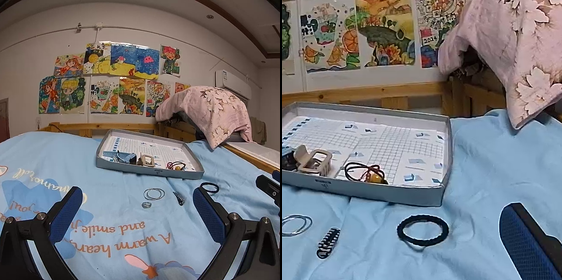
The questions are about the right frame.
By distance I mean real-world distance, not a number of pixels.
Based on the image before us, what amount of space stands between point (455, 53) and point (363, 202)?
0.807m

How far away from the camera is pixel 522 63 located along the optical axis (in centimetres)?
51.3

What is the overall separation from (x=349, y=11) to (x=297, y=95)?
461mm

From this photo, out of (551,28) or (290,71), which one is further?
(290,71)

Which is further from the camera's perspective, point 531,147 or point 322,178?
point 531,147

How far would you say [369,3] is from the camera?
116.7 centimetres

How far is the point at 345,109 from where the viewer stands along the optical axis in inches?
23.44

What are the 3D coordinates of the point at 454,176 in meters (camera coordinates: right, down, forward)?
(0.048, 0.053, 0.413)

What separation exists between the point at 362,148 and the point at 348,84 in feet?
2.780

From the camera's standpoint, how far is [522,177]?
34.7 centimetres

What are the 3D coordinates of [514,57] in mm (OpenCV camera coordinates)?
(198, -167, 556)

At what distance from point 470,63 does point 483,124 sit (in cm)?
49.2

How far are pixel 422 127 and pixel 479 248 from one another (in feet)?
1.225

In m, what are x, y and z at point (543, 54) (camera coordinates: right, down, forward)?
(0.245, -0.162, 0.506)

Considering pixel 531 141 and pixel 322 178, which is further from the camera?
pixel 531 141

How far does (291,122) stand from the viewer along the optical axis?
1.873 feet

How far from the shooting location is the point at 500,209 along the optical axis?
0.298 metres

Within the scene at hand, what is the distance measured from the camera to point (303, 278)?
229mm

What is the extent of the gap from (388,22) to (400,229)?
3.641ft

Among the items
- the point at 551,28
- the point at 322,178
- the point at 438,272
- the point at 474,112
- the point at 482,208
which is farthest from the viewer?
the point at 474,112

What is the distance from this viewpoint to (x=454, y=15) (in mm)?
1232

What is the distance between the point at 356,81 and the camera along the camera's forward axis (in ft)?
4.148

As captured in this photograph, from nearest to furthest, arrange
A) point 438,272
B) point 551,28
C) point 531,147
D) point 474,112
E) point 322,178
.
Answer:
point 438,272
point 322,178
point 531,147
point 551,28
point 474,112
